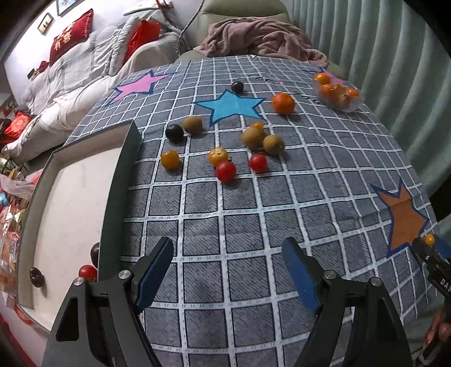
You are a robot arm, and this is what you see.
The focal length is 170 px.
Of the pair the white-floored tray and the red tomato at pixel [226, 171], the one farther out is the white-floored tray.
